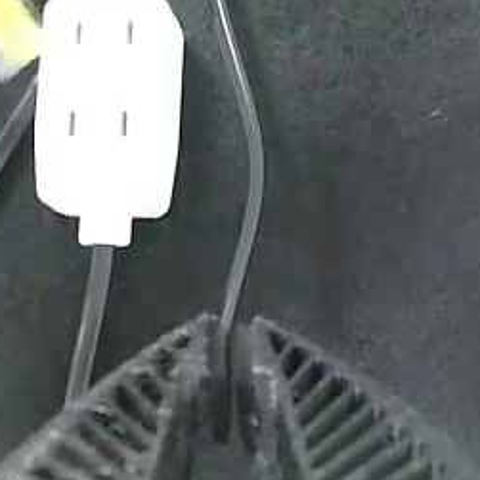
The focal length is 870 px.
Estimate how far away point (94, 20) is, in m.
0.196
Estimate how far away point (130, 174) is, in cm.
19.1
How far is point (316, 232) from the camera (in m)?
0.203
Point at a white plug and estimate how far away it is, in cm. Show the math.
Position in the image: (108, 113)
Endpoints: (37, 116), (178, 124)
Size in pixels = √((178 − 37)² + (124 − 116)²) = 141 px
Physical size ≈ 3.1 cm
Distance = focal length × physical size / size in pixels = 870 × 3.1 / 141 = 19.1 cm
